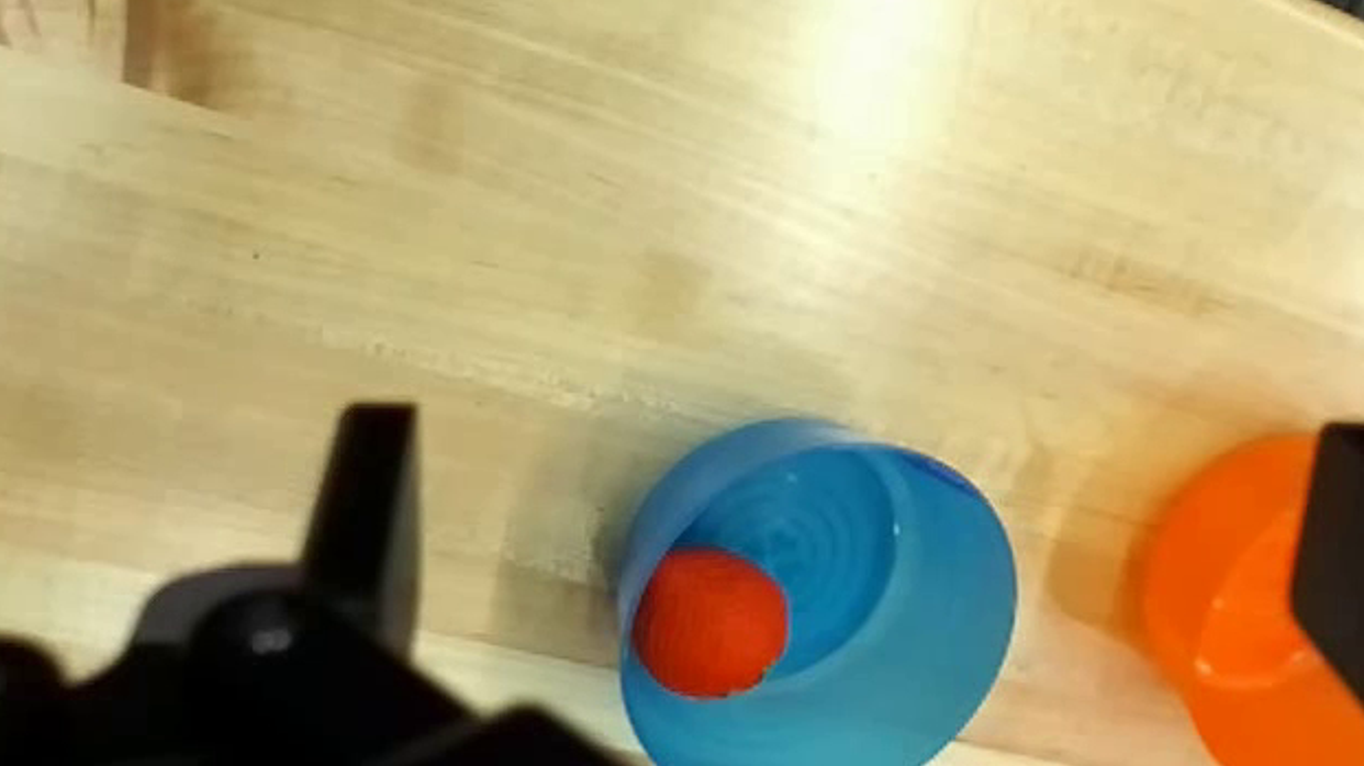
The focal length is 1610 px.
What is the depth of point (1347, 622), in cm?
15.1
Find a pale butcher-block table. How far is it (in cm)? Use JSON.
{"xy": [394, 209], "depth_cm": 43.2}
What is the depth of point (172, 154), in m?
0.412
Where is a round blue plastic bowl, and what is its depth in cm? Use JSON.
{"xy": [822, 758], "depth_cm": 48.9}
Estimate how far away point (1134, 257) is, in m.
0.497
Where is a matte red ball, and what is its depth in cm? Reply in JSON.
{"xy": [712, 620], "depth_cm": 44.9}
